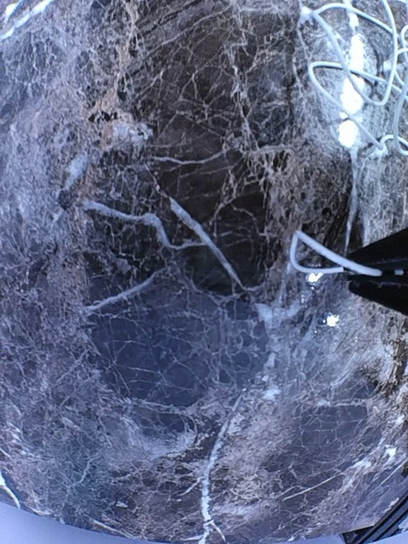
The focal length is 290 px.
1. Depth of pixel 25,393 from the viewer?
128 millimetres.
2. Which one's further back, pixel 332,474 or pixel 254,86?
Pixel 332,474.
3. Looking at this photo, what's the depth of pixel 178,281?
116 millimetres.
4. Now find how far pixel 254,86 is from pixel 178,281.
85 millimetres.
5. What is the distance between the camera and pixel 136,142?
100 millimetres.
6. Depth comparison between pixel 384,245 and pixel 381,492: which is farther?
Pixel 381,492.
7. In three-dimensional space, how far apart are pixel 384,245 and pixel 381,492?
249 millimetres.
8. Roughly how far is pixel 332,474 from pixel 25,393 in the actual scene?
202 millimetres.
